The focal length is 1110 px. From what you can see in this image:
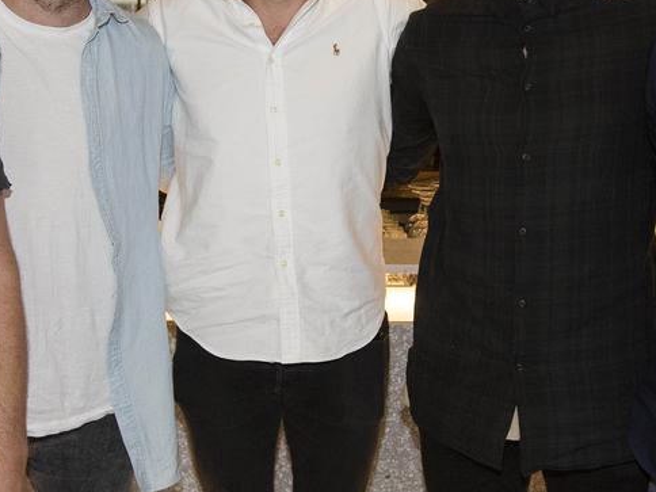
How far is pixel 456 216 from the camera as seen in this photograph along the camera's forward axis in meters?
1.78

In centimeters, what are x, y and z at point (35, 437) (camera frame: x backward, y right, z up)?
(-174, -46, -30)

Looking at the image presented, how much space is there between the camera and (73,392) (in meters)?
1.74

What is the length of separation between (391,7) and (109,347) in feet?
2.54

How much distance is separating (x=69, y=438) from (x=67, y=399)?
0.23ft

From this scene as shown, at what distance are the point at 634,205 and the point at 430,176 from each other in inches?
85.8

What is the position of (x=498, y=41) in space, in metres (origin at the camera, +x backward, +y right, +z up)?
(-1.76, 0.27, 0.33)

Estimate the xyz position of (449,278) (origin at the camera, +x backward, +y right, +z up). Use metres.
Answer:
(-1.79, 0.19, -0.05)

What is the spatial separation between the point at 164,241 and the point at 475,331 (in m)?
0.57

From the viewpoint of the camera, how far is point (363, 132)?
192cm

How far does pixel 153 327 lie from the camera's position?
182 cm

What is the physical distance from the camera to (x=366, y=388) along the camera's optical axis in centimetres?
195

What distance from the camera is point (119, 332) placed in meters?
1.79

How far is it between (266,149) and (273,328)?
303mm

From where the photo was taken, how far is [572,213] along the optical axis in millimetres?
1687

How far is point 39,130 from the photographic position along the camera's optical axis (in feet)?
5.53

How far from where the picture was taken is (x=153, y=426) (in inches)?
72.0

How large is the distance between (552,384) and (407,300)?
36.9 inches
